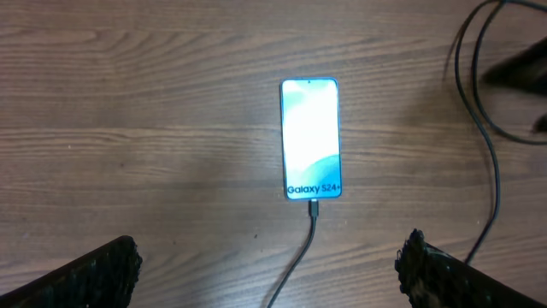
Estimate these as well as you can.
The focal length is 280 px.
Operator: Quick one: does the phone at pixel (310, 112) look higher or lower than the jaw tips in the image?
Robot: Higher
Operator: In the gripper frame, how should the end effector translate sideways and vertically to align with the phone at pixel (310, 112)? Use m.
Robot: Right by 0.048m, down by 0.039m
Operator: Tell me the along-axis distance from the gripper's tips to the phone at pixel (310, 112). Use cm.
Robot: 28.0cm
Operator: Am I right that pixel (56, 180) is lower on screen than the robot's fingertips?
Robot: No
